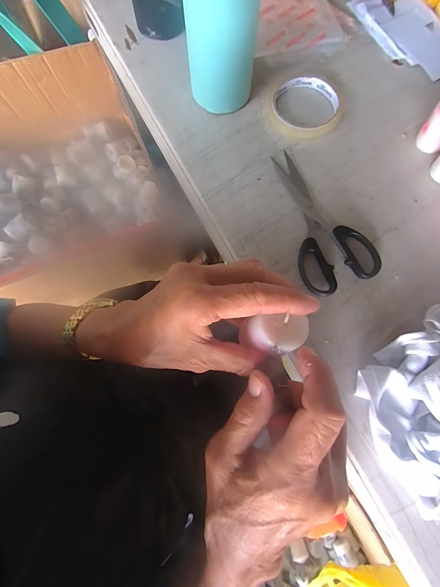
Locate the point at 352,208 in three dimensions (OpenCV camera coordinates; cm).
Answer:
(14.6, -9.3, 29.8)

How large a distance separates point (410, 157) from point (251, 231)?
0.689 feet

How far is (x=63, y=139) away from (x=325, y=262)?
55.1 centimetres

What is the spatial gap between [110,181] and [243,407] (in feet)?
1.76

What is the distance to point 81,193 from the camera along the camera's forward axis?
535 millimetres

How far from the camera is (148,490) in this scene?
0.24 m

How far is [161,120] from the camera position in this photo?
1.084 feet

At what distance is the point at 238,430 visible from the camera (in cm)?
15.5

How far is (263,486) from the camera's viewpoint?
0.14m

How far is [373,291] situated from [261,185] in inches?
6.55

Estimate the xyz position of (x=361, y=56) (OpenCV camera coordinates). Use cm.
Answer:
(18.6, -31.1, 35.4)

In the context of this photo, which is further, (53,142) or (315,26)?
(53,142)

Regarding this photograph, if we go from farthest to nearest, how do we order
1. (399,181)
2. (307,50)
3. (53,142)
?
(53,142) → (307,50) → (399,181)

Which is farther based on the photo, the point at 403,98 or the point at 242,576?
the point at 403,98

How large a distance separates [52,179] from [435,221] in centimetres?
62.1

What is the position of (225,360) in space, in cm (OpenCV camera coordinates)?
(0.3, 4.3, 17.3)

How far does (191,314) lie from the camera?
151mm

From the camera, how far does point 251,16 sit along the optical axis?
0.838 ft

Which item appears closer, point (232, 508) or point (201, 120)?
point (232, 508)

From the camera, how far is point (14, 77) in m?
0.42

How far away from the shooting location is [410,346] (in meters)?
0.24

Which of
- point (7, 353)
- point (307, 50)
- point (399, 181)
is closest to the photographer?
point (7, 353)

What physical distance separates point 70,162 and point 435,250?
0.61 m
